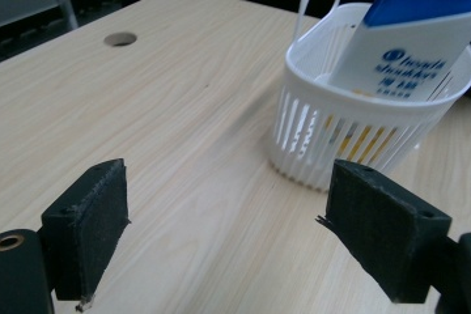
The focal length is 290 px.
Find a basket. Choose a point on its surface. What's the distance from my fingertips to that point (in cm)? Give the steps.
Where the fingertips would meet: pixel (227, 176), depth ≈ 11.4 cm
Basket: pixel (344, 131), depth ≈ 18.8 cm
Ahead = object depth − fingertip depth = 18.8 − 11.4 = 7.4 cm
Right of the fingertips ≈ 8.5 cm
Down from the fingertips ≈ -2.5 cm
Distance = √(ahead² + right² + down²) = √(7.4² + 8.5² + (-2.5)²) = 11.5 cm
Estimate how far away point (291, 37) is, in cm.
43.6
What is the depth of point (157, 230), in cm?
21.8
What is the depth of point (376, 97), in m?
0.180
